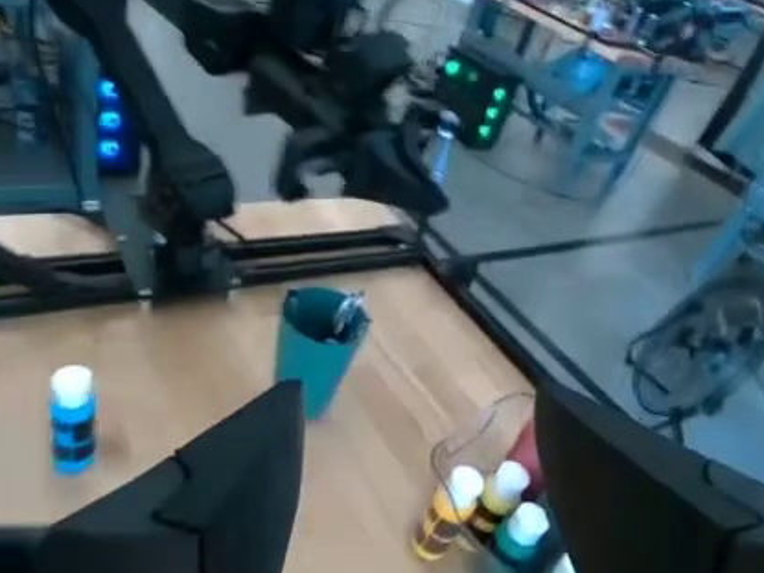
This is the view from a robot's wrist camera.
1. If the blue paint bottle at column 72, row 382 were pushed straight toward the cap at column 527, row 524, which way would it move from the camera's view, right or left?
right
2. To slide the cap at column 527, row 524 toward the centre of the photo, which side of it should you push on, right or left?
right
